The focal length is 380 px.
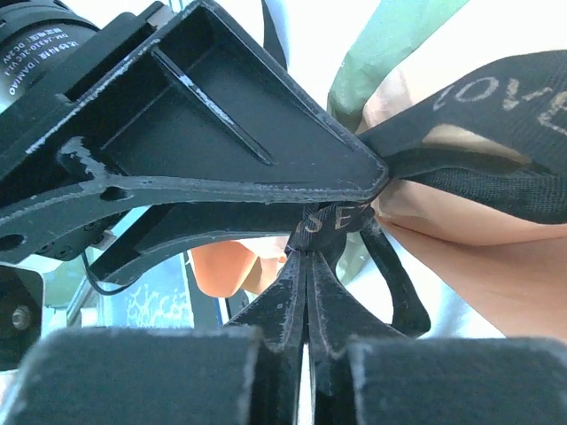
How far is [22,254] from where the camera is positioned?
122 mm

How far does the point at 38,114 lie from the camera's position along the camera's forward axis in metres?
0.113

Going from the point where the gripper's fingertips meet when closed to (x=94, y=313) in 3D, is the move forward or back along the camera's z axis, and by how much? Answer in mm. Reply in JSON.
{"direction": "forward", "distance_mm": 672}

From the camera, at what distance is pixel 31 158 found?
110mm

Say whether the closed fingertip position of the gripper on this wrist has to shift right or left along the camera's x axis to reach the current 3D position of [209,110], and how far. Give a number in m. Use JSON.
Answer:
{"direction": "left", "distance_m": 0.032}

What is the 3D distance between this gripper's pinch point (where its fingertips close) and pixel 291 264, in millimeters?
26

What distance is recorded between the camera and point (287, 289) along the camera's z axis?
4.00 inches

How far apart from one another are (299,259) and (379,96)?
73 mm

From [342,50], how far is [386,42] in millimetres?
140

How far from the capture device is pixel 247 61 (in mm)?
125

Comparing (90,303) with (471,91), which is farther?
(90,303)

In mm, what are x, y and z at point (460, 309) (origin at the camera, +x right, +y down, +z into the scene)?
(92, 51, 192)

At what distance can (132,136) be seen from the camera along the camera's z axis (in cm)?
12.4

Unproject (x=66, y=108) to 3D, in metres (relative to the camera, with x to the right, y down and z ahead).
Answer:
(-0.061, -0.029, 0.112)

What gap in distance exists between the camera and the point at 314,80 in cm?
30.2

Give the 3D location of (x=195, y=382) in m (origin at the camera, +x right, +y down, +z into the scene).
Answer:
(-0.007, 0.014, 0.031)

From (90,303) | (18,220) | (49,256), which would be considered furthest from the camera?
(90,303)

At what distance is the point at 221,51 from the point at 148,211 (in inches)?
3.00

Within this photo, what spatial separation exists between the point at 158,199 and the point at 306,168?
0.151 feet

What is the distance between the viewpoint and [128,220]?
170mm

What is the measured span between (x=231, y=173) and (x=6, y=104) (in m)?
0.087

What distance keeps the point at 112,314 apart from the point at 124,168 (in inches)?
26.92

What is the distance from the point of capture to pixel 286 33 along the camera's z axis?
0.339 m

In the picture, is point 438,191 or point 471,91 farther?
point 438,191

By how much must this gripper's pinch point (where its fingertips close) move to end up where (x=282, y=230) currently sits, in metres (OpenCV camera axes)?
(-0.010, -0.009, 0.010)

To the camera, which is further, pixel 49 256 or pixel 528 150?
pixel 49 256

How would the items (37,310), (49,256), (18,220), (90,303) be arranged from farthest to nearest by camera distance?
(90,303) → (37,310) → (49,256) → (18,220)
